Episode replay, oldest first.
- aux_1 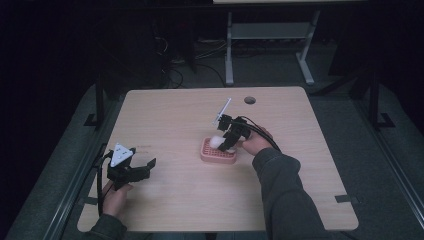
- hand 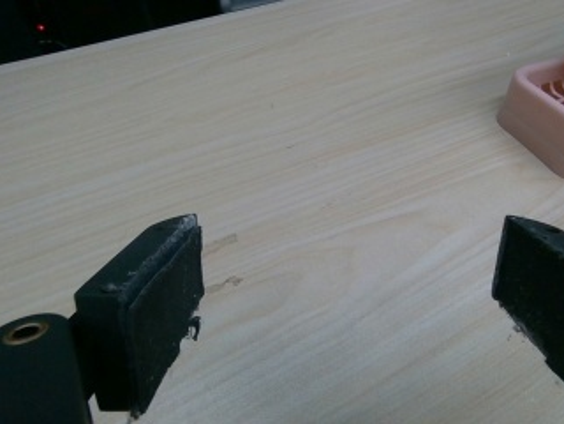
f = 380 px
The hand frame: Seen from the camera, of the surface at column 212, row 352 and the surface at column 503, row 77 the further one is the surface at column 503, row 77.
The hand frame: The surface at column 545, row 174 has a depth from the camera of two hundred seventeen millimetres.
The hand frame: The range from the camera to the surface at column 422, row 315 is one hundred sixty-nine millimetres.
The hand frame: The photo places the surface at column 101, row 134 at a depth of two hundred ninety-one millimetres.
